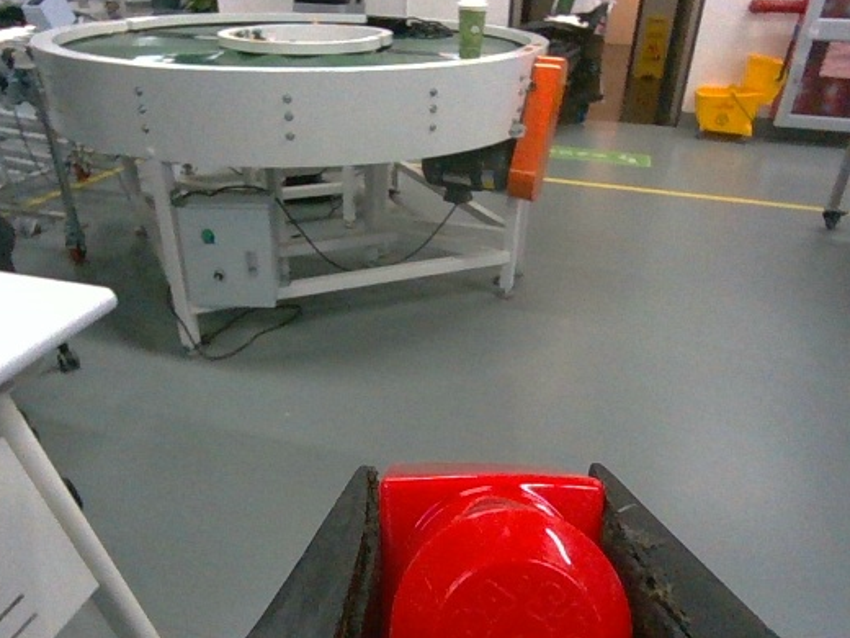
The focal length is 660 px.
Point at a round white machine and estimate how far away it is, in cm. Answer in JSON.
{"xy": [143, 87], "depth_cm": 161.5}
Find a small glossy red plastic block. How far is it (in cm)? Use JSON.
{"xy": [507, 619], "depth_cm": 6.9}
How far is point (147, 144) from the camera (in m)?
1.681
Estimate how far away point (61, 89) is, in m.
1.746
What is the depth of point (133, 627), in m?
0.948
